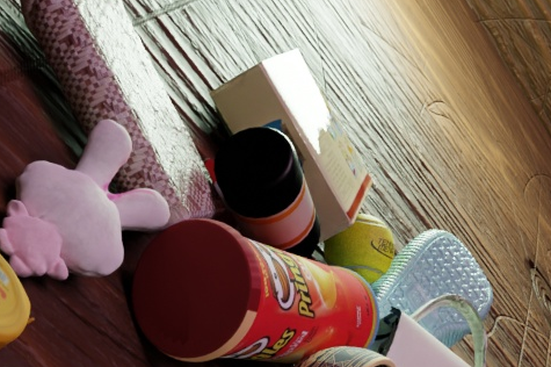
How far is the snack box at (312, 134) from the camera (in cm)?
95.7
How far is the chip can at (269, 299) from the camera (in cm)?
72.9
